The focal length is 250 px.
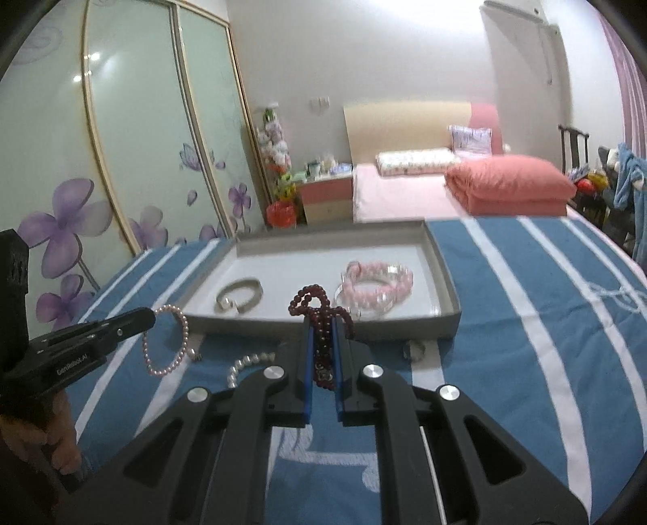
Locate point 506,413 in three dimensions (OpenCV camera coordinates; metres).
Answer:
(0.147, 0.120, 0.129)

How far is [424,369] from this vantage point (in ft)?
0.625

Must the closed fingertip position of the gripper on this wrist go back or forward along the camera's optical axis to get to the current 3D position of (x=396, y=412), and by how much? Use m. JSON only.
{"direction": "back", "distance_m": 0.071}

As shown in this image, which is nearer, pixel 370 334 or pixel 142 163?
pixel 370 334

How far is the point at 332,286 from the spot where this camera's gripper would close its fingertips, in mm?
186

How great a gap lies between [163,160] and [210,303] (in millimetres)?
1212

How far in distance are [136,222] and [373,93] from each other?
2043mm

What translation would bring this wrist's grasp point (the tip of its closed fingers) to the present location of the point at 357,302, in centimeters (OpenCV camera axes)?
(3.7, 0.6, 14.2)

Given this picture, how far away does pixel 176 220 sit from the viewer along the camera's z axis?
120.9 centimetres

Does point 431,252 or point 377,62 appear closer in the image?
point 431,252

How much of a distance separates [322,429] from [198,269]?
1.209ft

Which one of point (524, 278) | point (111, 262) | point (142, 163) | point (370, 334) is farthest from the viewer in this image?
point (142, 163)

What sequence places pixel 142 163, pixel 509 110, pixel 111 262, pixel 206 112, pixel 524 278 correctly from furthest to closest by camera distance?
pixel 509 110
pixel 206 112
pixel 142 163
pixel 111 262
pixel 524 278

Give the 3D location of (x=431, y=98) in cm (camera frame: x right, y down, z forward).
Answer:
(97.1, -147.8, 170.6)

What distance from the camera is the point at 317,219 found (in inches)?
84.42

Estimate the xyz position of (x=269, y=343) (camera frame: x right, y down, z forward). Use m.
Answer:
(-0.056, 0.085, 0.251)

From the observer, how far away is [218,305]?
31.1cm

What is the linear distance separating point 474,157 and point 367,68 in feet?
3.895

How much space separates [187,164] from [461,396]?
1.635 metres

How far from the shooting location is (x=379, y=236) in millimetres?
379

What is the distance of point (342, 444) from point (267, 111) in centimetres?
227.6

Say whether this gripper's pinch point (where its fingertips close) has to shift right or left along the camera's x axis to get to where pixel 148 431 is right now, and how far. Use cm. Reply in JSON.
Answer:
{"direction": "left", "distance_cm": 5.0}

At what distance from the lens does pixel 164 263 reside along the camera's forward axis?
49.0 centimetres

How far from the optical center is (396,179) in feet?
5.386

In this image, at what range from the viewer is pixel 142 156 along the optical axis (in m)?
0.917

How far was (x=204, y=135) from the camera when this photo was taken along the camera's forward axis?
1.365 metres

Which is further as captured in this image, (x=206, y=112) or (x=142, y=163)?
(x=206, y=112)
